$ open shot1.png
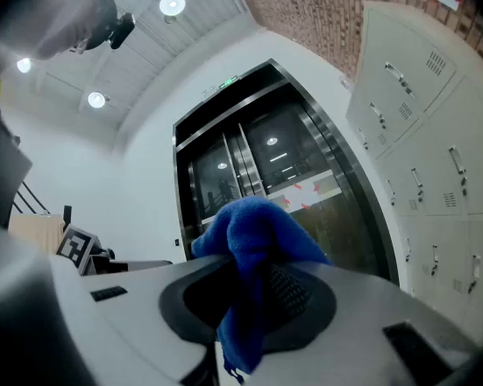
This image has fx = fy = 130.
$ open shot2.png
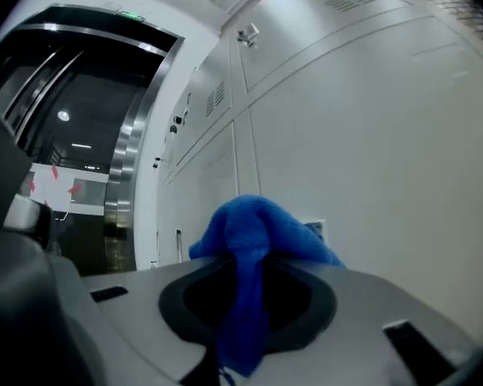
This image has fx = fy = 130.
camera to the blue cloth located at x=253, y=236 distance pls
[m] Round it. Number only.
0.09
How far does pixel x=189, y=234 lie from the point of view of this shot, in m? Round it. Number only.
0.25
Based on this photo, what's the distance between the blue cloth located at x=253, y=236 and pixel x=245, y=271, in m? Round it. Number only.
0.03
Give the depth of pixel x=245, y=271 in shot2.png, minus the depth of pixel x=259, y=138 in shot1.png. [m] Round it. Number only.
-1.35
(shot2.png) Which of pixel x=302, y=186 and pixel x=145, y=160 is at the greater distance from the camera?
pixel x=145, y=160
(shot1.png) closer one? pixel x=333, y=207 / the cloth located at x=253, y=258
cloth located at x=253, y=258
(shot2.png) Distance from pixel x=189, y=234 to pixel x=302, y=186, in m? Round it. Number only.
0.24
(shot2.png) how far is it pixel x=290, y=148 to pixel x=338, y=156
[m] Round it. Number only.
0.04
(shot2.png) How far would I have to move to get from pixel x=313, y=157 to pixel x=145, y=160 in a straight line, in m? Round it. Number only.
0.78
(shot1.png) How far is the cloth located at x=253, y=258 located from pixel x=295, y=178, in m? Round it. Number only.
1.25
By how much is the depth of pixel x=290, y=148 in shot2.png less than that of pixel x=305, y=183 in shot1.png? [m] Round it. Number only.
1.06
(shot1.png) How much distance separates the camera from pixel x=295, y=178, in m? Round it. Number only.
1.22
